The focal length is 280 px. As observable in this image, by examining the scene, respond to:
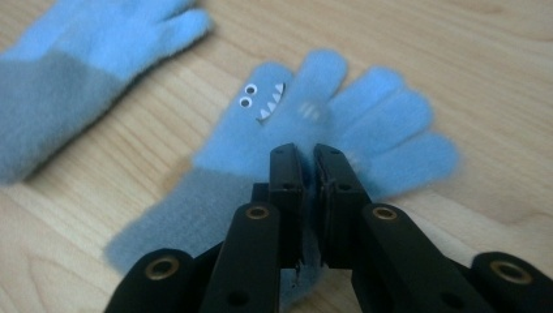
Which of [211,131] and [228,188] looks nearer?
[228,188]

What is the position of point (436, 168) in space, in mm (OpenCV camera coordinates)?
(60, 5, 106)

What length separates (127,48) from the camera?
132mm

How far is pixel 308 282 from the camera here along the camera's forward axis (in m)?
0.086

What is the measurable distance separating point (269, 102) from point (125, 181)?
0.229 ft

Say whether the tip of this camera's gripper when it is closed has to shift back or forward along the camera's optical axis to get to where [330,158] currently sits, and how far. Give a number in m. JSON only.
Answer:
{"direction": "back", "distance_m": 0.023}

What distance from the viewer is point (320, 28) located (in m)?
0.148

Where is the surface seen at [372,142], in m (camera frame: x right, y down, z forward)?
(0.034, -0.005, 0.100)

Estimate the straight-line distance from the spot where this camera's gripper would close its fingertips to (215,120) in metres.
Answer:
0.044

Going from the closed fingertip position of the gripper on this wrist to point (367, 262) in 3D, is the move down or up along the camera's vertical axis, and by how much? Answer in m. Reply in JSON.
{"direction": "down", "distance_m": 0.019}

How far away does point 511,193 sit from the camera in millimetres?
113

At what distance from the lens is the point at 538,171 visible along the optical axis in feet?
0.381

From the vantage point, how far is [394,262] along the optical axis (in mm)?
54

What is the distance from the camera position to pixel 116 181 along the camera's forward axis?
0.396 feet

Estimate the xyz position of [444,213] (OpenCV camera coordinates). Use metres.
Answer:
(0.066, 0.023, 0.111)

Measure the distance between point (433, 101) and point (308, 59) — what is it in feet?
0.199

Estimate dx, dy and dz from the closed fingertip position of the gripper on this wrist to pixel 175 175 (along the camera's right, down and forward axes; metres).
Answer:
(-0.051, 0.002, 0.007)

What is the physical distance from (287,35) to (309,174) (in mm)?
85

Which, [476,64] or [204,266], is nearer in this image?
[204,266]

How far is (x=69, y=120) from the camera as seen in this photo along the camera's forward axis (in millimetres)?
120

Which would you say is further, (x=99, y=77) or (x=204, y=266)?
(x=99, y=77)

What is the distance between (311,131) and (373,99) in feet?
0.096

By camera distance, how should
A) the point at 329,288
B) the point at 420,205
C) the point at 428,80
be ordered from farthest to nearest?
1. the point at 428,80
2. the point at 420,205
3. the point at 329,288

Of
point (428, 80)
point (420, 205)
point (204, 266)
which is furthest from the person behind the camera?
point (428, 80)

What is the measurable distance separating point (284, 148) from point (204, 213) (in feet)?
0.113

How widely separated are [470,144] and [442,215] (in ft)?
0.116

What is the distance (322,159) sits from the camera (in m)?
0.089
